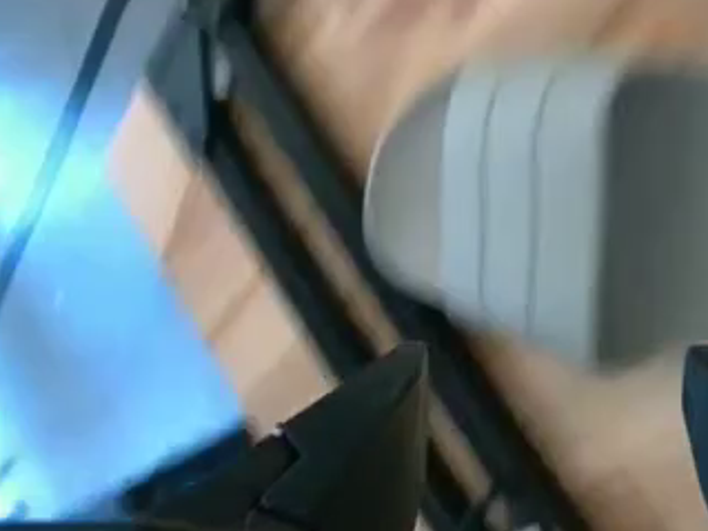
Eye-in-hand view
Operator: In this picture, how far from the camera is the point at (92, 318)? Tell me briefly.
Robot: 8.2 feet or so.
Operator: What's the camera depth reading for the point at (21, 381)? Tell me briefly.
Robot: Looks like 10.1 feet.
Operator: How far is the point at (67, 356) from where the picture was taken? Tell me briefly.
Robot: About 8.9 feet.
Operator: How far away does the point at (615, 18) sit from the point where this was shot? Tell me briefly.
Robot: The camera is 0.8 feet from the point at (615, 18).
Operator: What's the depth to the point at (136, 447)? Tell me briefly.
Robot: About 8.3 feet from the camera.
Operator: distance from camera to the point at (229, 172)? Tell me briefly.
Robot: It's about 1.2 feet away.
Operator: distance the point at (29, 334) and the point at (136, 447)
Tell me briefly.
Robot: It's about 2.2 feet.
